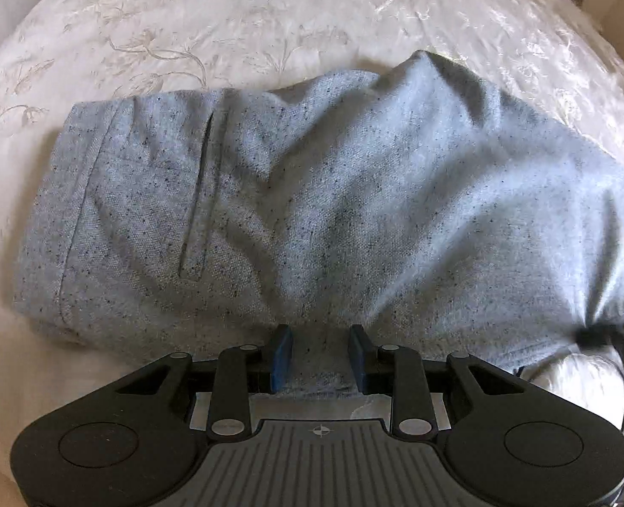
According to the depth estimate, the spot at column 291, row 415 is thirteen centimetres from the camera.
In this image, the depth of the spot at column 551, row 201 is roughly eighteen centimetres.
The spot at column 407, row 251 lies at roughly sixteen centimetres from the camera.
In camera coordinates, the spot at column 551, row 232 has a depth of seventeen centimetres.
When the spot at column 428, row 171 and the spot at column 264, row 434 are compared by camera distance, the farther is the spot at column 428, row 171.
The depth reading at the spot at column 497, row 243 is sixteen centimetres.
